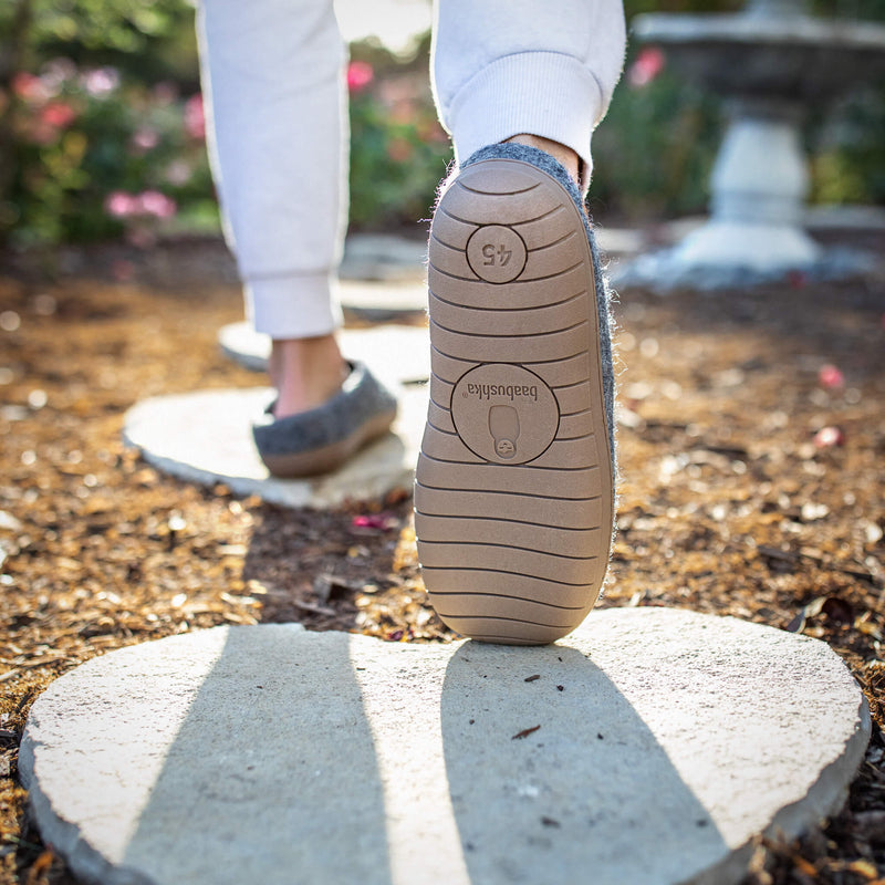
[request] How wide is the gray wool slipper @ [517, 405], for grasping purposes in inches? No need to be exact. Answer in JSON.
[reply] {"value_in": 4}
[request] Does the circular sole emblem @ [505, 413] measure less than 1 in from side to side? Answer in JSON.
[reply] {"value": false}
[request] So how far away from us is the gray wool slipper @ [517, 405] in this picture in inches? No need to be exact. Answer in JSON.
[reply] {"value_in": 35}
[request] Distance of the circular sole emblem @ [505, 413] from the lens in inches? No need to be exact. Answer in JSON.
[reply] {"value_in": 35}
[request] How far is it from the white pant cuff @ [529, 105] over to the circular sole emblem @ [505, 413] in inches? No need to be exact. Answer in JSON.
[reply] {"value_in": 7}
